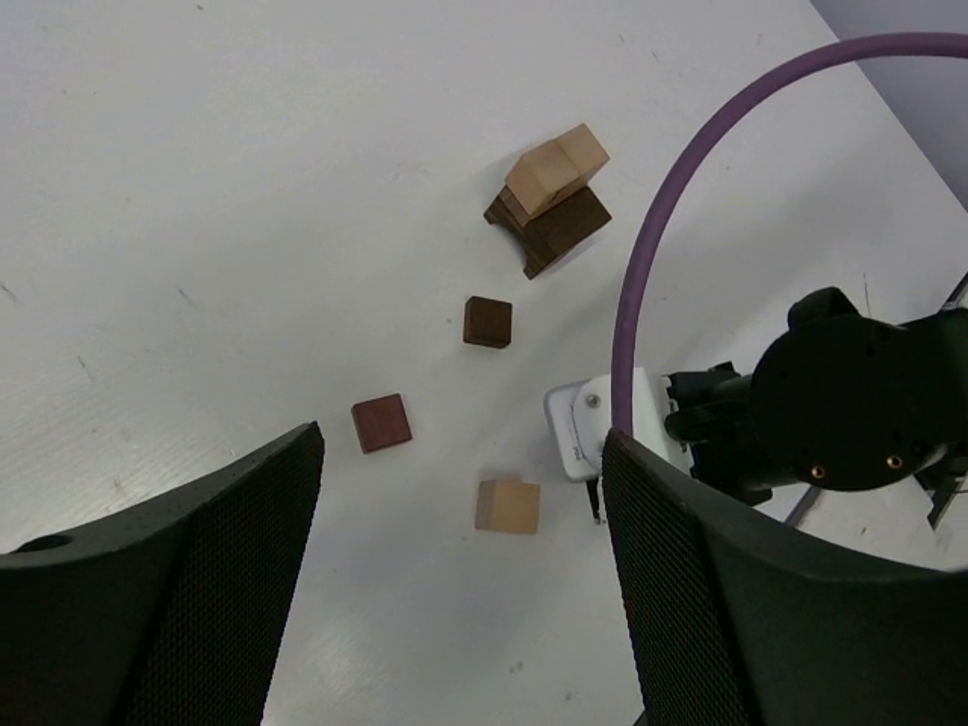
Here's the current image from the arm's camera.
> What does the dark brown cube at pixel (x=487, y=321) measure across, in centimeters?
3
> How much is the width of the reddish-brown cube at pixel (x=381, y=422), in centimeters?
3
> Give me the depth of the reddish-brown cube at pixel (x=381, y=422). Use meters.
0.35
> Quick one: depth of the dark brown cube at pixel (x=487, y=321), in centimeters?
40
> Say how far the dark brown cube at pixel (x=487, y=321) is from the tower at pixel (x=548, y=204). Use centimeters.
9
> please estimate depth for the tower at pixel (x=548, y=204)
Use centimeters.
39
